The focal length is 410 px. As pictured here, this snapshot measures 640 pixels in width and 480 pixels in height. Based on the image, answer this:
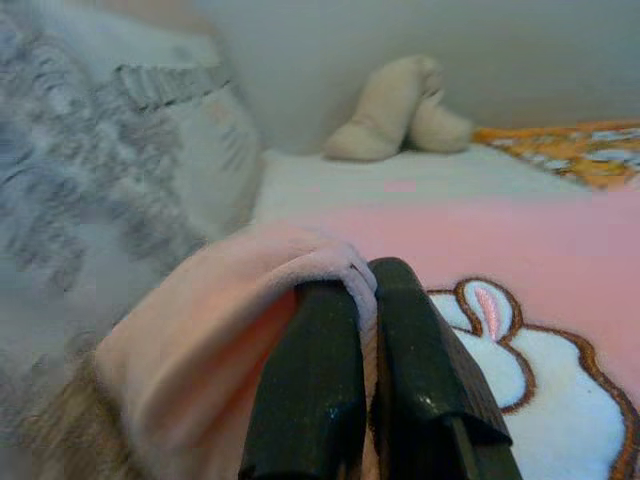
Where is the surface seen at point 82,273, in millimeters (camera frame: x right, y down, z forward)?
(-196, 27, 330)

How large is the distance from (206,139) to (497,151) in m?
0.876

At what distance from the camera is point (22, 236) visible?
0.303m

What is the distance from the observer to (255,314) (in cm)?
8.6

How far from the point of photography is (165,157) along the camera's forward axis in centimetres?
55.2

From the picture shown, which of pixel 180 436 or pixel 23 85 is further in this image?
pixel 23 85

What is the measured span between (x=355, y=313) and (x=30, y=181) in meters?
0.361

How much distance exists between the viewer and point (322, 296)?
75 mm

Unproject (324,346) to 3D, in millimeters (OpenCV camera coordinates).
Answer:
(0, 17, 64)

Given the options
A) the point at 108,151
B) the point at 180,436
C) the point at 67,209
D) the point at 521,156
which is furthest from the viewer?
the point at 521,156

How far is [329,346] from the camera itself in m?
0.064

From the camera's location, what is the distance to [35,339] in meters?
0.279

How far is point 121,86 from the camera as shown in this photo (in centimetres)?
51.3

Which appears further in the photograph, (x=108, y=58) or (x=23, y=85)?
(x=108, y=58)

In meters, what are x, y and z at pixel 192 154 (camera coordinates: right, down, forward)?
(-0.207, -0.137, 0.643)

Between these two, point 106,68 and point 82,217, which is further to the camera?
point 106,68

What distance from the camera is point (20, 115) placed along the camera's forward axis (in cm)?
34.8

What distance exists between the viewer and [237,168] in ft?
2.788

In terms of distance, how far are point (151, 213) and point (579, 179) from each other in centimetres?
93.9

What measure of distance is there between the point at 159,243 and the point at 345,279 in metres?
0.391

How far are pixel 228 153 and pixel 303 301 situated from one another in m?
0.802

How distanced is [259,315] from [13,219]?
30.9 cm

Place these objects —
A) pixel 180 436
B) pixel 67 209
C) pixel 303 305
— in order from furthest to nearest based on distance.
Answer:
pixel 67 209, pixel 180 436, pixel 303 305
